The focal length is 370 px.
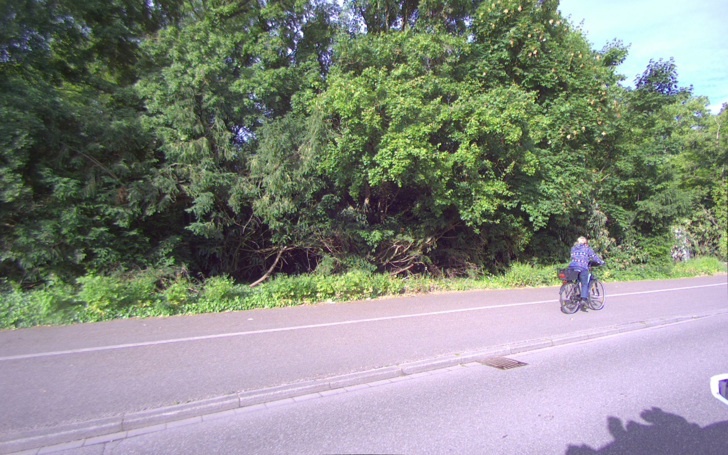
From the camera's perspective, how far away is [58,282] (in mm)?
7476

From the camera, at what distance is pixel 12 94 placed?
22.9 feet

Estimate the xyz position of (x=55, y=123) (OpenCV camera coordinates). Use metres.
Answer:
(-6.31, -2.08, 7.56)

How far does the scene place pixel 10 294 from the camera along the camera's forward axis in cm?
670

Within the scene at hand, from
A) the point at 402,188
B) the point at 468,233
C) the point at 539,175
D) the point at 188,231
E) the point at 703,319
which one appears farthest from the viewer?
the point at 468,233

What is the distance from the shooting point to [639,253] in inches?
675

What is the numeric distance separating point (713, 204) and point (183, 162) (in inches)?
1378

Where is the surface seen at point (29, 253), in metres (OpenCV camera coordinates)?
(-6.35, 0.41, 7.03)

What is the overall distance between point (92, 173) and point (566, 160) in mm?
13714

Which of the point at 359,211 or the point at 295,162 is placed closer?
the point at 295,162

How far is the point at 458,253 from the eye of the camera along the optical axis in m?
13.6

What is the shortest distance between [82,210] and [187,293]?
259cm

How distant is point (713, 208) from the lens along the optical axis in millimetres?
27361

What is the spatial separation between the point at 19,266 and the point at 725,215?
38884 millimetres

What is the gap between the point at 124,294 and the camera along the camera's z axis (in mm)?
7250

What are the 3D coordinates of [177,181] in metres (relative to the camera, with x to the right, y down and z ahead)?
(-4.43, -1.09, 8.73)

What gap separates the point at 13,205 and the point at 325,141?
23.5 feet

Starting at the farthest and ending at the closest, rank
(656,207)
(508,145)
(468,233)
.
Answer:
(656,207) → (468,233) → (508,145)

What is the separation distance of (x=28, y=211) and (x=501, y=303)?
10.3 m

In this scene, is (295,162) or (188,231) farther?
(188,231)

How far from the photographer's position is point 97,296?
6.82 metres

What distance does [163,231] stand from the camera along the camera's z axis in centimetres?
894

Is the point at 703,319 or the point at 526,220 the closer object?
the point at 703,319
